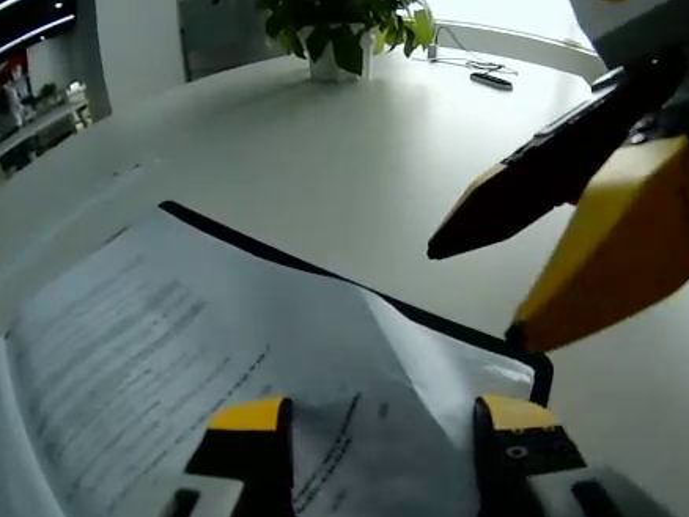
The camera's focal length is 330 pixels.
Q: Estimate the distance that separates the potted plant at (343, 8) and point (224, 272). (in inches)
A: Around 21.5 inches.
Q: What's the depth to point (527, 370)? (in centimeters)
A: 12.8 centimeters.
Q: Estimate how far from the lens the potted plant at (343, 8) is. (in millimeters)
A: The depth is 477 millimeters.
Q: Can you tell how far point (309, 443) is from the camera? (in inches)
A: 4.3 inches, roughly.
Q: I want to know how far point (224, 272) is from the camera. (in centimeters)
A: Estimated at 19.0 centimeters.
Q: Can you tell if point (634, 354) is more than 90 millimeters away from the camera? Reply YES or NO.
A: YES.
